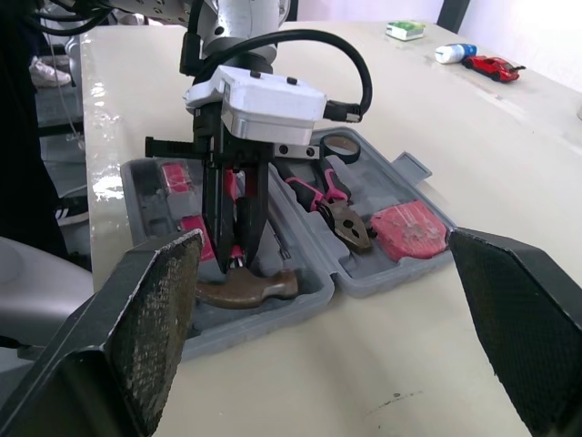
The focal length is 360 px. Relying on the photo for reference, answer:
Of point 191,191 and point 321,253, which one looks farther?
point 191,191

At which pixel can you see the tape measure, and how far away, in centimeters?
(408,227), 29.0 centimeters

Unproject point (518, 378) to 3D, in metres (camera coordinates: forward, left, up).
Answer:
(0.070, -0.046, -0.033)

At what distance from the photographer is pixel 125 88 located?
486 millimetres

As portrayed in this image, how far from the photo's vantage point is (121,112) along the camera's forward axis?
43.6 cm

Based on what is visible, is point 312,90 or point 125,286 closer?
point 125,286

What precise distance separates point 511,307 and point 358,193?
0.257m

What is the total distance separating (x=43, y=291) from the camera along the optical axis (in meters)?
0.367

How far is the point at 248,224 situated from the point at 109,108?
1.025ft

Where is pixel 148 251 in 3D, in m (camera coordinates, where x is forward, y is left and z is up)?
(0.074, 0.030, -0.008)

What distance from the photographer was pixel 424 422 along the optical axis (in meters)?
0.203

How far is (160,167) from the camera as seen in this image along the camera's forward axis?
1.086 feet

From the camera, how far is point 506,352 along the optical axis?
74 millimetres

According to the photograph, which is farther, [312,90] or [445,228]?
[445,228]

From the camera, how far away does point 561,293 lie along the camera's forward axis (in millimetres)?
62

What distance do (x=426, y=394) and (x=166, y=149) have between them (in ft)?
0.746

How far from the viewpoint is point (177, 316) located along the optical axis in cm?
8.1

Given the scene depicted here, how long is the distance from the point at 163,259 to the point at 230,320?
162 millimetres

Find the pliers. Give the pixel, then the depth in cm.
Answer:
[322,196], 30.9 cm
